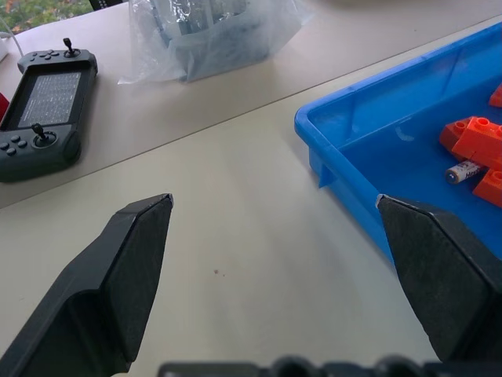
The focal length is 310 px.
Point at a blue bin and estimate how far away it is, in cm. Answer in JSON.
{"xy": [370, 133], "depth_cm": 27.5}
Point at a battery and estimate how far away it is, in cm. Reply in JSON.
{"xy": [466, 169], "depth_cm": 23.3}
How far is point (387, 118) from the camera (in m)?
0.27
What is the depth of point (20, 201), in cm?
27.9
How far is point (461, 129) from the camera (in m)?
0.24
